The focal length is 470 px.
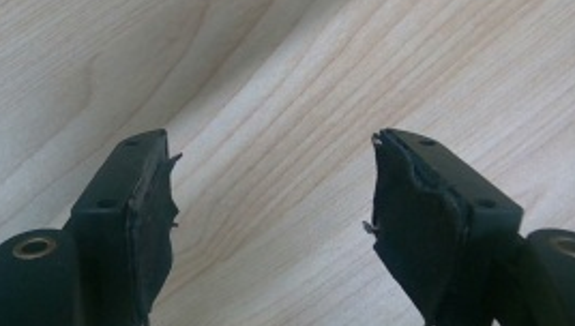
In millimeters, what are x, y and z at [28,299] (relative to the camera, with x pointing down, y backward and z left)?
(18, -59, 35)

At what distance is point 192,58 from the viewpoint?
0.165 m

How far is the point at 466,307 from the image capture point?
84mm

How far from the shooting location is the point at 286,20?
172mm

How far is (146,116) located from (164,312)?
0.067 meters

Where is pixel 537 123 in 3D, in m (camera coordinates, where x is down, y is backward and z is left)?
(-0.014, -0.176, -0.089)

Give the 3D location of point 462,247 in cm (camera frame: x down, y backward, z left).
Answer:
(1.4, -8.0, -2.9)

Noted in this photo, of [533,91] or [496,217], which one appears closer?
[496,217]

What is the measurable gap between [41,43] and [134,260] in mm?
120

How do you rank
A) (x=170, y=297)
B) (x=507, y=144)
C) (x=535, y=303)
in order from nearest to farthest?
(x=535, y=303)
(x=170, y=297)
(x=507, y=144)

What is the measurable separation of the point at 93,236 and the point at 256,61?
0.108 metres

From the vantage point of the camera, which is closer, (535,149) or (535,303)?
(535,303)

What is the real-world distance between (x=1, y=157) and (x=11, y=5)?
0.184 ft

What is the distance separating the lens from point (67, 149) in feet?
0.509

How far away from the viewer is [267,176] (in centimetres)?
16.2

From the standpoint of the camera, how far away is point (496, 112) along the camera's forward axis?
6.90 inches

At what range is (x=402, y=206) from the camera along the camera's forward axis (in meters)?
0.099

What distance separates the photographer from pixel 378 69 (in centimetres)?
17.3

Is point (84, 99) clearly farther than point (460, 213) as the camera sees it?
Yes

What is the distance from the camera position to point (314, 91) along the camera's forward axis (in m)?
0.169

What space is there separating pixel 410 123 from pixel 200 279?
92 mm

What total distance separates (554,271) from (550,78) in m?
0.132

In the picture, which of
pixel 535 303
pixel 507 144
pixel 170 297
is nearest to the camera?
pixel 535 303
